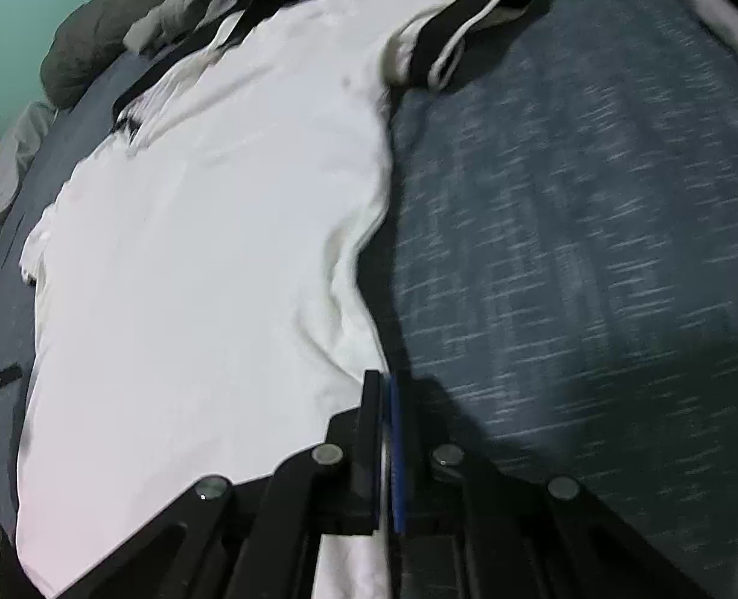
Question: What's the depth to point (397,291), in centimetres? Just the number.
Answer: 14.6

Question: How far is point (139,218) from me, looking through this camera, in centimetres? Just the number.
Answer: 25.3

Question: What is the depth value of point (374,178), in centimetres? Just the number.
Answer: 16.2

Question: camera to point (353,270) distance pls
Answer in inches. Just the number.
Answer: 6.0

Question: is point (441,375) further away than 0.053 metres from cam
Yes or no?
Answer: yes

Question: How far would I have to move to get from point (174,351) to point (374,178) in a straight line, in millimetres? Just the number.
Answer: 137

